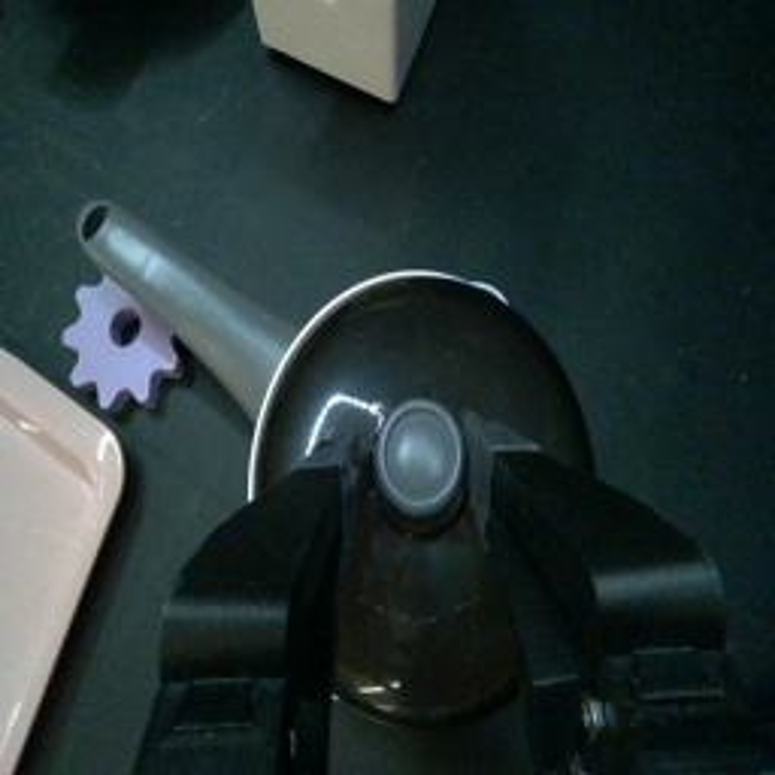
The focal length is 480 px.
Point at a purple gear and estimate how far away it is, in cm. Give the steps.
Location: (125, 352)
Opposite edges: (79, 322), (159, 387)
Apparent size = sqrt((159 - 79)^2 + (387 - 322)^2) = 103 px
Physical size ≈ 4.0 cm
Distance = focal length * physical size / apparent size = 480 * 4.0 / 103 = 18.6 cm
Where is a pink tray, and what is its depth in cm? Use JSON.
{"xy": [62, 470], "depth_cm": 18.5}
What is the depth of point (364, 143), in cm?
22.0
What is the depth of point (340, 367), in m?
0.148
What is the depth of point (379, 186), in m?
0.214
